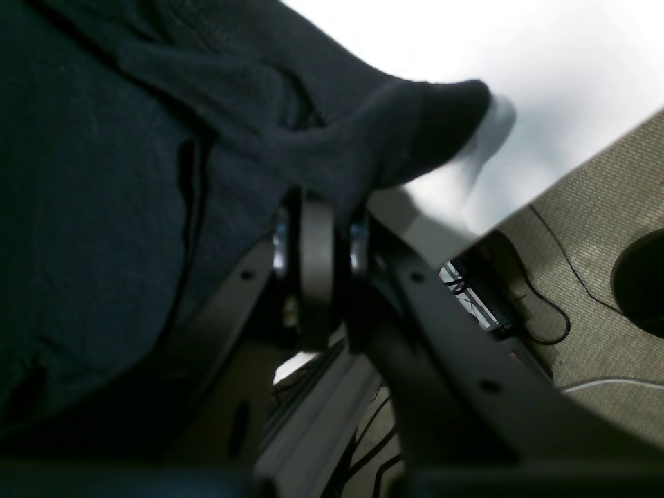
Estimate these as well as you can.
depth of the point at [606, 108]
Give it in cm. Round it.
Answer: Looks like 10 cm.
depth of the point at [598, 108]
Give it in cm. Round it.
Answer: Looks like 10 cm.
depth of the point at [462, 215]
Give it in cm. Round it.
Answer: Looks like 13 cm.
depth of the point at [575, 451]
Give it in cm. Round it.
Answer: Looks like 5 cm.
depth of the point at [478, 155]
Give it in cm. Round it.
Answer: Looks like 12 cm.
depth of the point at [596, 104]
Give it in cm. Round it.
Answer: Looks like 10 cm.
